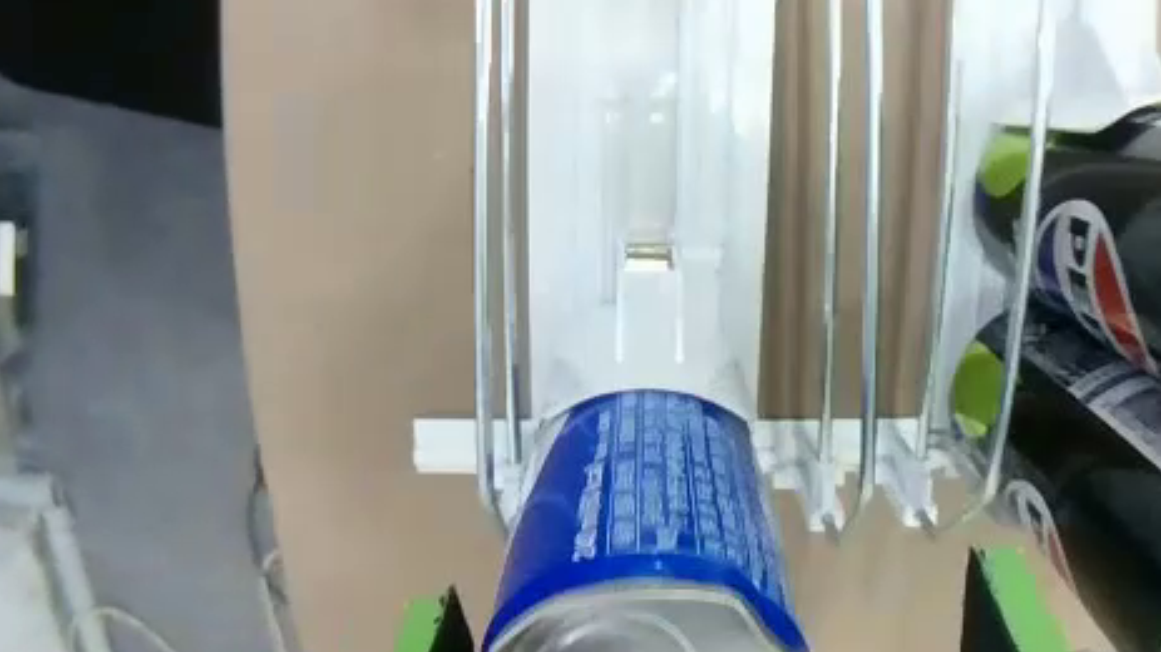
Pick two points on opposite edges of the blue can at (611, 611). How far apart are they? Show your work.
Real size: about 4.3 cm
Opposite edges: (497, 611), (791, 611)
Size in the image = 791 - 497 = 294 px
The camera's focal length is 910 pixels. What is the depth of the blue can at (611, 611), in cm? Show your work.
Distance = focal length * real size / size in the image = 910 * 4.3 / 294 = 13.3 cm
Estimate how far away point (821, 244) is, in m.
0.255
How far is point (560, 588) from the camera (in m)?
0.122
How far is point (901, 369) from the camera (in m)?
0.265
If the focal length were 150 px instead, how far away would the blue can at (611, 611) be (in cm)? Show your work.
Distance = focal length * real size / size in the image = 150 * 4.3 / 294 = 2.2 cm
